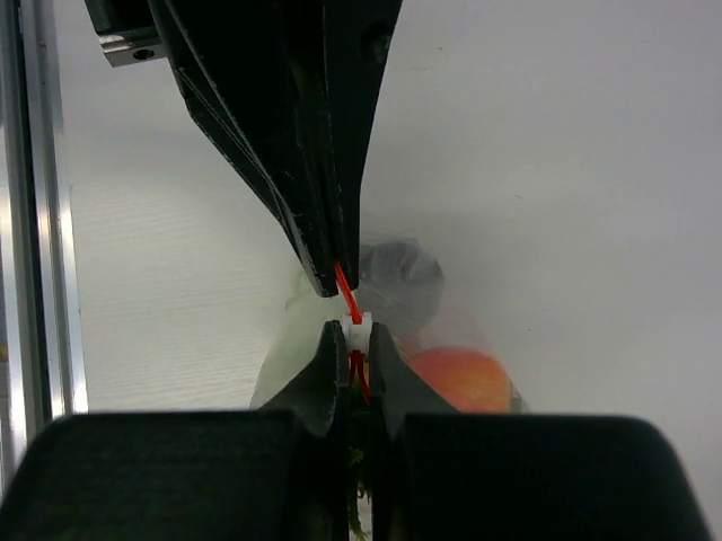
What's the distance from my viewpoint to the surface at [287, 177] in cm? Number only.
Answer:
11.3
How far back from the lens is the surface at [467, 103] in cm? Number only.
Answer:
42.0
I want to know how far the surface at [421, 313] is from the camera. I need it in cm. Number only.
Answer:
39.2
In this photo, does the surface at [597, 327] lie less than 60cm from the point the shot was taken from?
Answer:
yes
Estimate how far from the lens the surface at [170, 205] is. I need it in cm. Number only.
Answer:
37.2
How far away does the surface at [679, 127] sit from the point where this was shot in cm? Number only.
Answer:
44.9
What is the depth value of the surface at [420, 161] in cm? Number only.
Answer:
40.7
